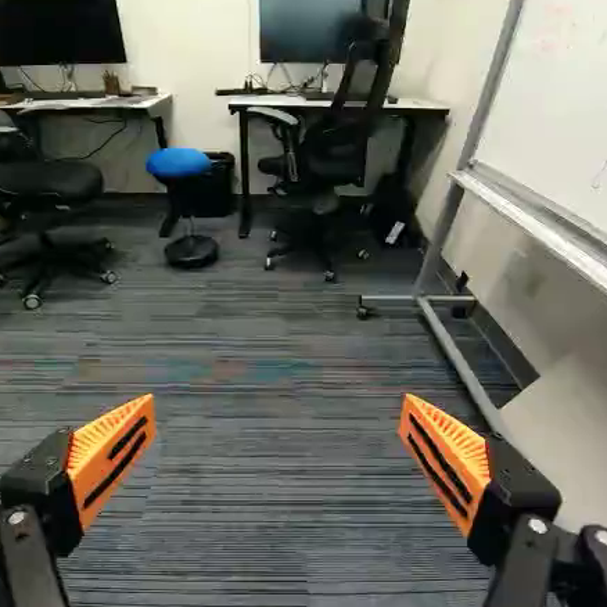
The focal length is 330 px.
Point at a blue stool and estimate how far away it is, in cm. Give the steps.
Location: (178, 168)
Opposite edges: (177, 149), (187, 267)
Size in pixels = √((187 − 177)² + (267 − 149)²) = 118 px
Physical size ≈ 59.3 cm
Depth = focal length × physical size ÷ size in pixels = 330 × 59.3 ÷ 118 = 165.8 cm
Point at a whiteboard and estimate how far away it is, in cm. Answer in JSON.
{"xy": [593, 126], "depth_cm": 69.6}
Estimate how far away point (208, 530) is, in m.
0.893
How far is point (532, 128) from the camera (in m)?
0.869
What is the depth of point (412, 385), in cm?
128.7
